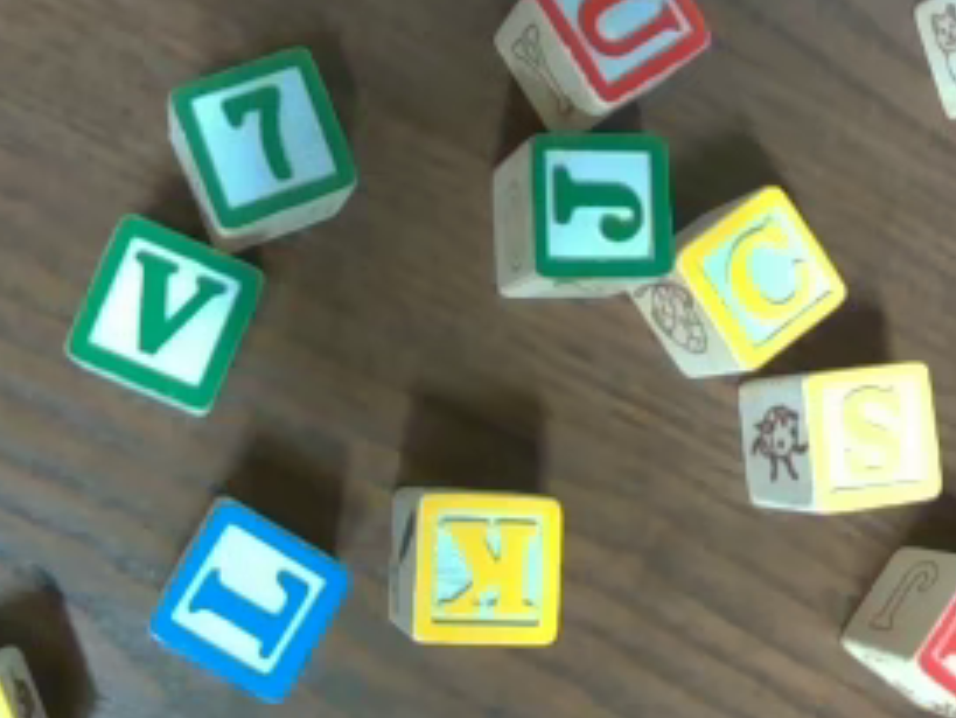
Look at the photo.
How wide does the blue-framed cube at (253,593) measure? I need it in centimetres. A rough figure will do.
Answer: 3 cm wide.
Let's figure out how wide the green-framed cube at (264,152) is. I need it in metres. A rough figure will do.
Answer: 0.03 m or so.
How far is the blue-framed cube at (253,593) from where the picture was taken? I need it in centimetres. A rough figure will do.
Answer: I'd say 22 cm.
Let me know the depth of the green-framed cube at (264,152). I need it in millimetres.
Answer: Around 223 mm.
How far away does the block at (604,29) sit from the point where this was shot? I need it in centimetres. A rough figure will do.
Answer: About 23 cm.
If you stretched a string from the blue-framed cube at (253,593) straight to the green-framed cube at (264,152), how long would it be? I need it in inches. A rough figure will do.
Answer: About 3 in apart.
